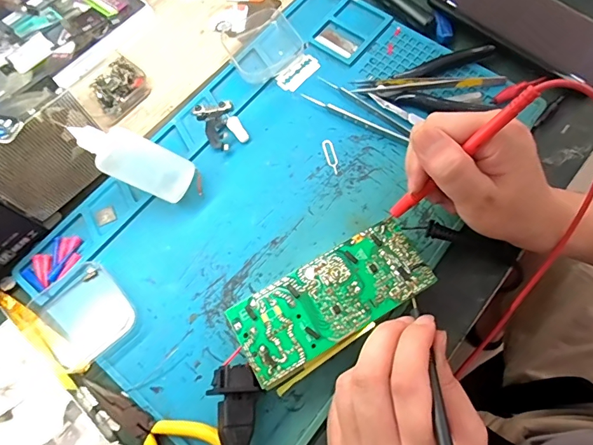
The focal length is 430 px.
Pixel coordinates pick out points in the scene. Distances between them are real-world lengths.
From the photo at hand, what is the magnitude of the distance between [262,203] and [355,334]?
0.13m

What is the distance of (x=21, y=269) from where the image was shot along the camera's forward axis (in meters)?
0.34

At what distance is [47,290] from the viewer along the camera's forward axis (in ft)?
1.09

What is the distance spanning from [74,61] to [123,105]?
7.2 centimetres

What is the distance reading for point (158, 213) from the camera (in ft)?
1.15

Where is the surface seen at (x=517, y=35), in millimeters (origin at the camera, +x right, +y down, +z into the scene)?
(241, -204, 450)

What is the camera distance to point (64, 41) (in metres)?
0.42

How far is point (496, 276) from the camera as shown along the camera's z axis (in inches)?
12.11

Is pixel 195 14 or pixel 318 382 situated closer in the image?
pixel 318 382

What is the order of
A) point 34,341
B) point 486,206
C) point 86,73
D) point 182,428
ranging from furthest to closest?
point 86,73, point 34,341, point 182,428, point 486,206

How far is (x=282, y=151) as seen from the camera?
0.36 metres

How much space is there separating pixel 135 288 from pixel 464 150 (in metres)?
0.25

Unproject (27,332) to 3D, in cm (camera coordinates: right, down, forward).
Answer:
(-19.1, 7.8, 32.3)

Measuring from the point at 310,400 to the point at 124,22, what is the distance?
385mm

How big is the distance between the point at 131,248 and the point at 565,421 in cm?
46.2

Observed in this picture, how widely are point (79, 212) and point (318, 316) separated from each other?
21.1 cm

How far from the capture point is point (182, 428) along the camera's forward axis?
28.6 centimetres

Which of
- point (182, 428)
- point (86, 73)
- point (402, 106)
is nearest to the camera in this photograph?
point (182, 428)

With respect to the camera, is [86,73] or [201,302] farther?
[86,73]

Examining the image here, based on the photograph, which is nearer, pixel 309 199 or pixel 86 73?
pixel 309 199

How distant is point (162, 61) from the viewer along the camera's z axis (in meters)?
0.41

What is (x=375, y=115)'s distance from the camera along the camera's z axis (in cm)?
35.8

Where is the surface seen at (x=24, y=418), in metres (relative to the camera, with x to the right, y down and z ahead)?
(-0.182, 0.131, 0.305)
